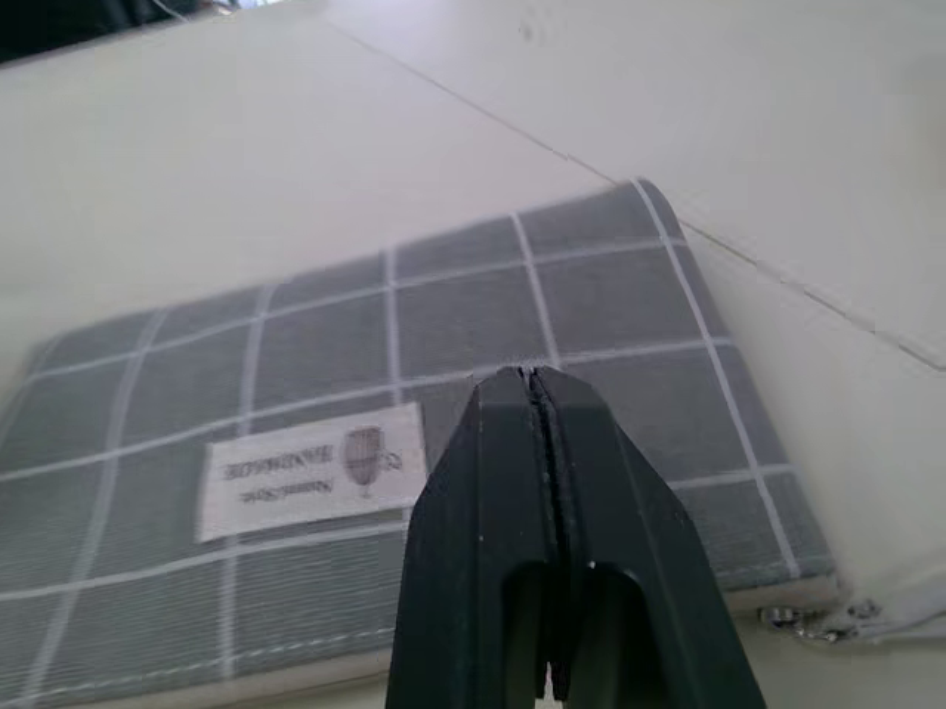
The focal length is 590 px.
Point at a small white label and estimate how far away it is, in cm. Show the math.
Location: (346, 466)
Edges: (203, 490), (423, 452)
Size in pixels = √((423 - 203)² + (490 - 452)²) = 223 px
True size ≈ 5.1 cm
Distance from the camera = focal length · true size / size in pixels = 590 · 5.1 / 223 = 13.5 cm
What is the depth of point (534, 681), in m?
0.062
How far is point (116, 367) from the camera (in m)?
0.179
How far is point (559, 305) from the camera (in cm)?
15.6
